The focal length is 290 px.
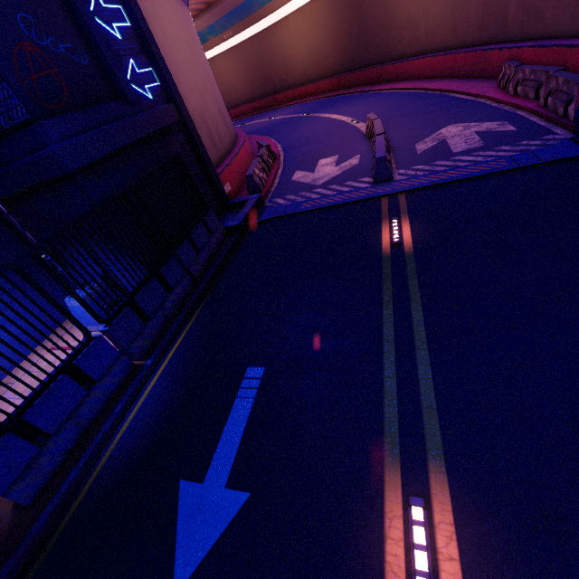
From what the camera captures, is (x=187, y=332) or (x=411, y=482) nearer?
(x=411, y=482)

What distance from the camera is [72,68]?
6738 mm

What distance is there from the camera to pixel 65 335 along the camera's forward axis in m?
8.09

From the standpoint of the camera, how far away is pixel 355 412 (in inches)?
160

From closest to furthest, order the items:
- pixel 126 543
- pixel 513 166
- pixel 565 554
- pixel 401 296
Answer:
pixel 565 554 → pixel 126 543 → pixel 401 296 → pixel 513 166

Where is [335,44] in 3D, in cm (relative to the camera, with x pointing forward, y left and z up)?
(2828, -446, 2391)

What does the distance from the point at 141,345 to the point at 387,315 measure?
506cm

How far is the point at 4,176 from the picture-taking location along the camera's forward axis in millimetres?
6270

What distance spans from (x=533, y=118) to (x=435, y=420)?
37.9ft

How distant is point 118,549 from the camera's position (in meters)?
3.68

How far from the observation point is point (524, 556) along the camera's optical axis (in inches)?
102

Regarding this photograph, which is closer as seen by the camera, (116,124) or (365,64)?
(116,124)

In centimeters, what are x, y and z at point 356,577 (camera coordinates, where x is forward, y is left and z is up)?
(282, -66, -281)

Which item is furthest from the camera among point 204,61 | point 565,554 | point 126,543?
point 204,61

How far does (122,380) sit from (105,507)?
7.22 ft

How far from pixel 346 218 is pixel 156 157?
575 centimetres

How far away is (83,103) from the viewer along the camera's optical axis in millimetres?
6902

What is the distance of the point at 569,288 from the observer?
4477mm

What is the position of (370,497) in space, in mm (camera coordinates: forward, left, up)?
(3270, -914, -2345)

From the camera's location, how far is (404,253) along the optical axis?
6.39 metres

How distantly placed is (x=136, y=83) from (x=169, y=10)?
6.28 m

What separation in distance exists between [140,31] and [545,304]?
1208 centimetres

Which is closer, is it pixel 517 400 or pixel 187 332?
pixel 517 400
